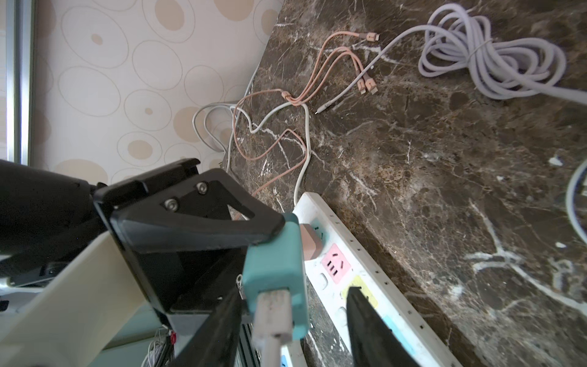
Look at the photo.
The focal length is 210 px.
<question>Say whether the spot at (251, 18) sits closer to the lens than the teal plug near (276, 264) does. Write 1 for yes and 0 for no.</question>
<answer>0</answer>
